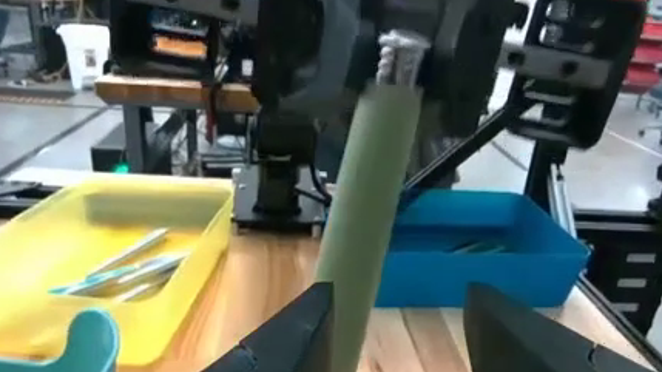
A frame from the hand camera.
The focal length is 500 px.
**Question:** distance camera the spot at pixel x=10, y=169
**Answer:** Roughly 9.9ft.

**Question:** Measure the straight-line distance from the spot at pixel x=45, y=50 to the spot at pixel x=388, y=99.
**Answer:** Roughly 18.3ft.

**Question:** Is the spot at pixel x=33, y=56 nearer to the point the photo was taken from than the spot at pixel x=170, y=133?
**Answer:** Nope.

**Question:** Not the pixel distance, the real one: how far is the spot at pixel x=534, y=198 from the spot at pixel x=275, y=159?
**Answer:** Roughly 1.2ft.

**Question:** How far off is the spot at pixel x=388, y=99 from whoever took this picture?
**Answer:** Roughly 0.4ft.

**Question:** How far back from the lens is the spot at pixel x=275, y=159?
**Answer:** Roughly 2.2ft.

